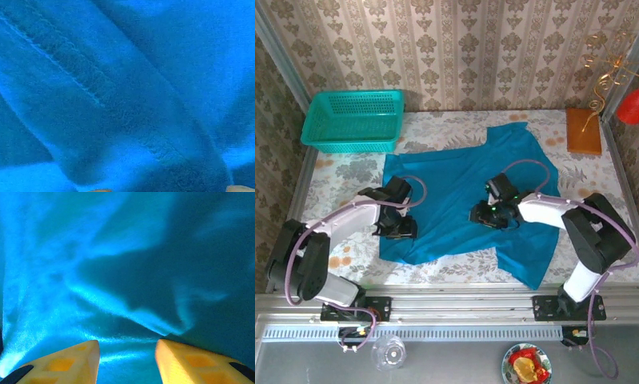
The camera sees point (204, 39) at a depth of 9.2 cm.
The camera sees point (81, 35) at a depth of 9.0 cm.
The camera sees point (113, 114) at a depth of 9.5 cm.
